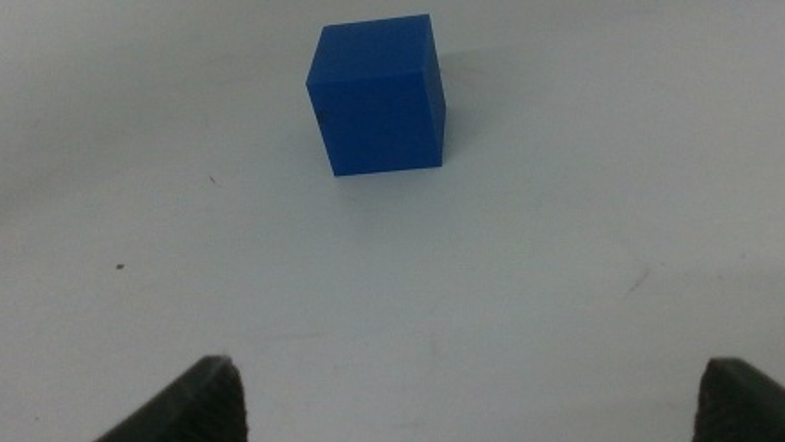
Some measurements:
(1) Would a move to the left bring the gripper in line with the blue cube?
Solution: yes
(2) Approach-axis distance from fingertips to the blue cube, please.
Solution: 22.9 cm
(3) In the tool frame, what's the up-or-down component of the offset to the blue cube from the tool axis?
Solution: up: 0.2 cm
